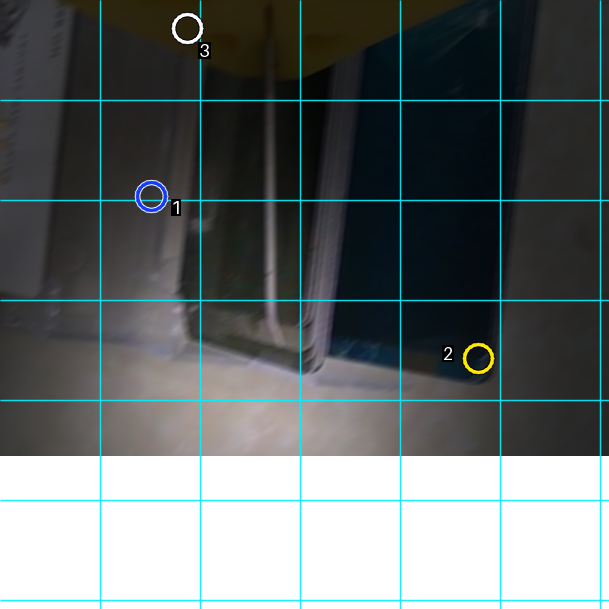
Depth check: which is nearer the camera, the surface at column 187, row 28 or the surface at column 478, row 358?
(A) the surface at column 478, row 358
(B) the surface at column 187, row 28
(B)
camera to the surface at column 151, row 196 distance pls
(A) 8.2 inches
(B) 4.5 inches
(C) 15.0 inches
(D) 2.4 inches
(A)
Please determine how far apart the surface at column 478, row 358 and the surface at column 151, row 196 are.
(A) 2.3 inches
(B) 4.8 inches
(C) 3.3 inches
(B)
